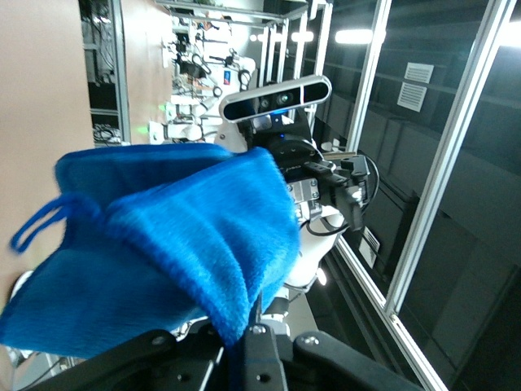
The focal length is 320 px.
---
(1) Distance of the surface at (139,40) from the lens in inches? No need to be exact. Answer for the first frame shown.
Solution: 82 inches
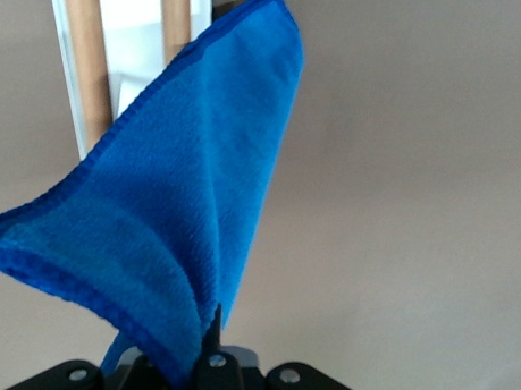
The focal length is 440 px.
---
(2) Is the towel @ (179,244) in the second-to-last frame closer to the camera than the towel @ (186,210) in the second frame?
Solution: yep
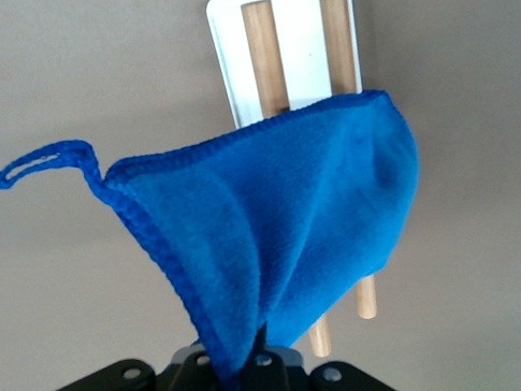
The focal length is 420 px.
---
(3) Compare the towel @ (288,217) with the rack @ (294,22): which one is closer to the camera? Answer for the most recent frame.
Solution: the towel
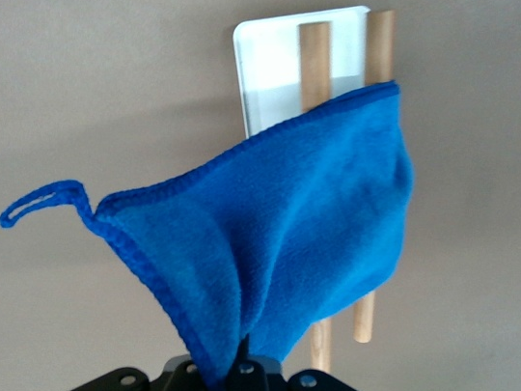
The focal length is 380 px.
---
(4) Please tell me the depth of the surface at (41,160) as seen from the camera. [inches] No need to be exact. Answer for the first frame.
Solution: 36 inches
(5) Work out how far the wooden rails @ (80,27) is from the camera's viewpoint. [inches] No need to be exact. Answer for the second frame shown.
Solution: 7 inches
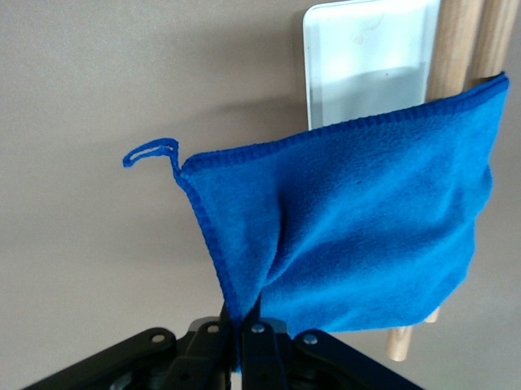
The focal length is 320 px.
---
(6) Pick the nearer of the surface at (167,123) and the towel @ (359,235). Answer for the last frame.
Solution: the towel @ (359,235)
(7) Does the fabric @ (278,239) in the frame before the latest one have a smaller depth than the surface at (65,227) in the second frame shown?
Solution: nope
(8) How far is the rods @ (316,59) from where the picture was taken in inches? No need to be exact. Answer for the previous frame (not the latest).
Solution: 7 inches
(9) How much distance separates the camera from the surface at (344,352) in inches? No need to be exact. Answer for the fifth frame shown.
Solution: 4 inches
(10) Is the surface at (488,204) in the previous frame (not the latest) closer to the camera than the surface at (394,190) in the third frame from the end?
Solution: nope
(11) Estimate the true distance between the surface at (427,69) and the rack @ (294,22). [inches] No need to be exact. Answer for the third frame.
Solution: 5 inches
